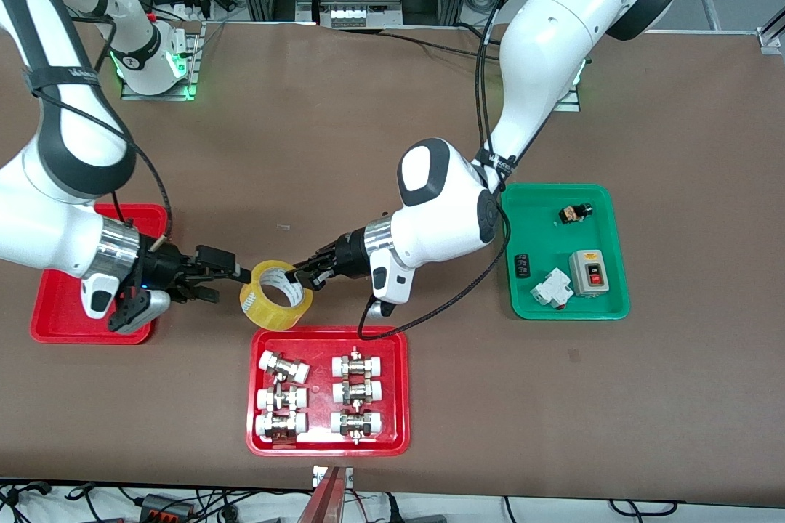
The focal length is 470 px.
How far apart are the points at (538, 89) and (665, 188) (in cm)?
76.3
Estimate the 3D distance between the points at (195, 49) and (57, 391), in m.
0.942
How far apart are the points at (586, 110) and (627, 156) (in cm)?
16.3
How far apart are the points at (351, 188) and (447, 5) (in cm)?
137.3
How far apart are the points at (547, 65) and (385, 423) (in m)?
0.729
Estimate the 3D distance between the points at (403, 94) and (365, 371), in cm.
73.7
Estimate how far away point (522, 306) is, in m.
1.076
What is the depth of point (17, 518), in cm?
95.3
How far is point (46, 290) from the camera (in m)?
1.081
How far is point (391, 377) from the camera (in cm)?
102.9
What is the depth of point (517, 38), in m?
0.618
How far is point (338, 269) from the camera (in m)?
0.728
